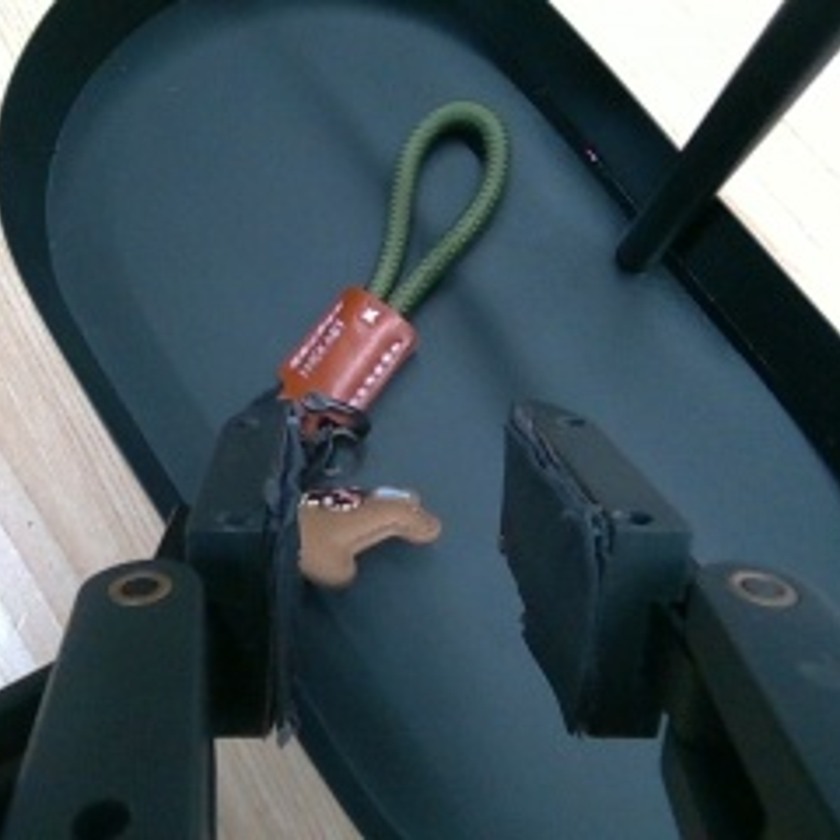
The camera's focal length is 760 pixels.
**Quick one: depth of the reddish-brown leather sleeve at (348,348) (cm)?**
20.0 cm

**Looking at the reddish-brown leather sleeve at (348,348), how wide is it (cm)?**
2.5 cm

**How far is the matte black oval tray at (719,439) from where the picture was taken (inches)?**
7.8 in

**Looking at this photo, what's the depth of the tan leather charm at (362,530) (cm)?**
19.1 cm

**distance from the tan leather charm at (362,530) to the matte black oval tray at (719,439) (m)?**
0.097 m

